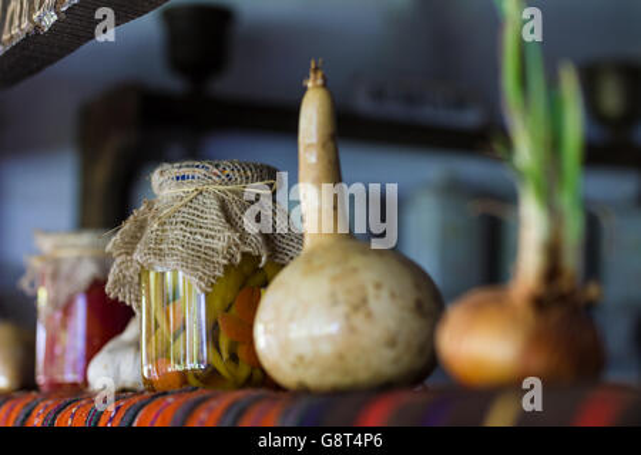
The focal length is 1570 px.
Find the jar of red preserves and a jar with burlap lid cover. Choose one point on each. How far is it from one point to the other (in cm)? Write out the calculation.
Jar of red preserves: pixel (71, 306), depth ≈ 106.0 cm
Jar with burlap lid cover: pixel (201, 272), depth ≈ 82.2 cm
Offset across the image ≈ 10.9 cm
Depth offset = 106.0 − 82.2 = 23.8 cm
Straight-line distance = √(offset across the image² + depth offset²) = √(10.9² + 23.8²) = 26.2 cm
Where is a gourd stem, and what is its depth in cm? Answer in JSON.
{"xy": [319, 164], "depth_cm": 76.5}
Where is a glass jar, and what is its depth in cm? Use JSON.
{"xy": [202, 329], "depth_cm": 83.0}
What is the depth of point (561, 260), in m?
0.614
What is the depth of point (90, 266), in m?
1.063
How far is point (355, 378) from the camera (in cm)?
68.6
